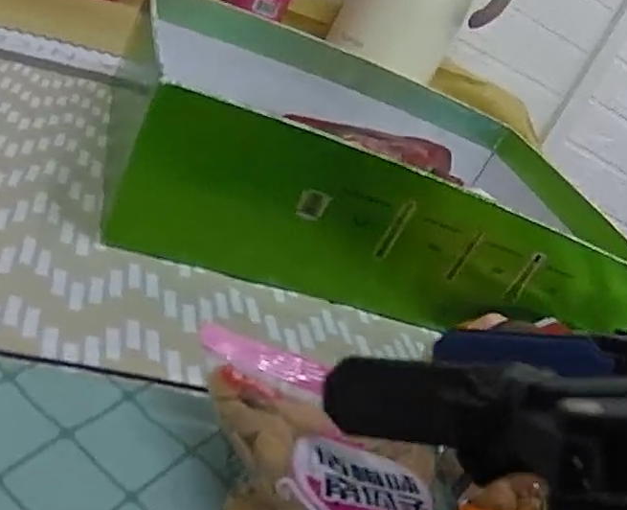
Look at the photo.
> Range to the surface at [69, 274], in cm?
24.3 cm
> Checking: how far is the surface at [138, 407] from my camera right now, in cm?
20.2 cm
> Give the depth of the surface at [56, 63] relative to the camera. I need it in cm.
42.5 cm
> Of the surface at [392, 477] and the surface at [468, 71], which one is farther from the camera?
The surface at [468, 71]
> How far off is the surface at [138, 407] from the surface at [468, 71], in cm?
82.6 cm
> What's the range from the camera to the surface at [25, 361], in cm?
19.6 cm
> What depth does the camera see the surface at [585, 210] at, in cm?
42.3 cm
